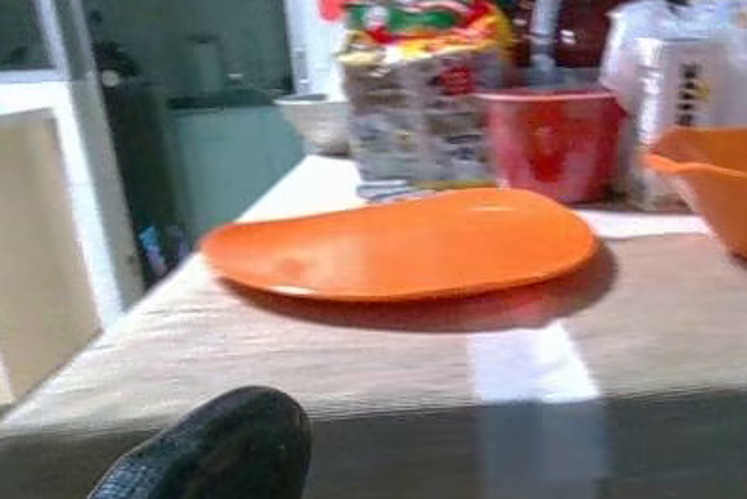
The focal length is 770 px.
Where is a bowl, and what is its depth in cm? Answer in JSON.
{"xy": [321, 116], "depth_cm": 81.9}
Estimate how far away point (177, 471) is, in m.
0.072
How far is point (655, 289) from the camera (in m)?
0.375
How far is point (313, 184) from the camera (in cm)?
70.8
